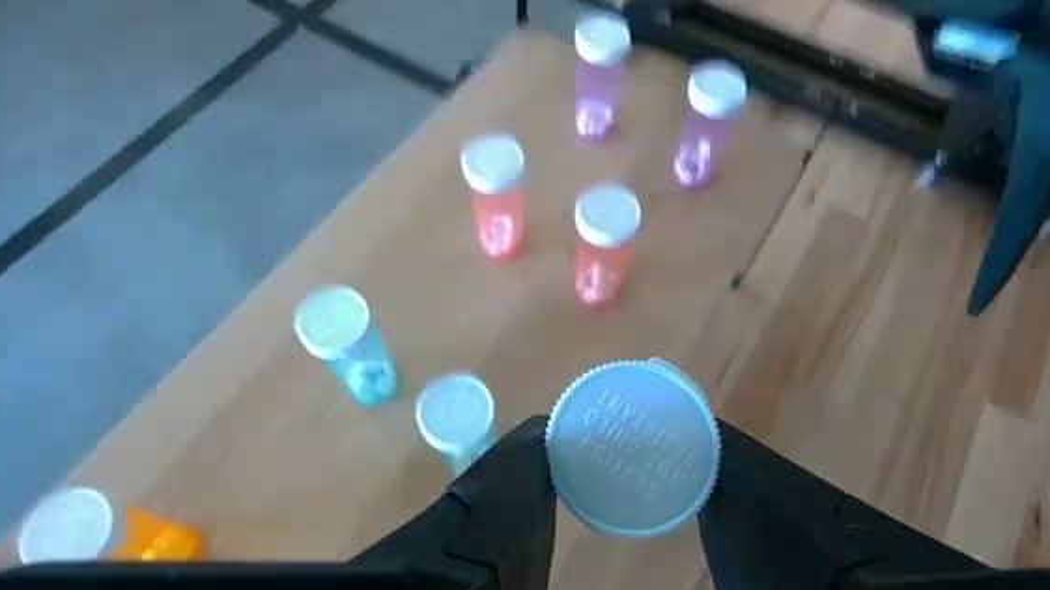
Input: Estimate the probably pale-green bottle at pixel (630, 449)'s real width, not how big it looks in the image. Give it in mm.
Output: 26 millimeters
Input: depth from camera for the shelf at pixel (875, 355)
Give it in mm.
Output: 459 millimeters
Input: What is the distance between the camera and the probably pale-green bottle at pixel (630, 449)? Give it in mm.
Output: 90 millimeters
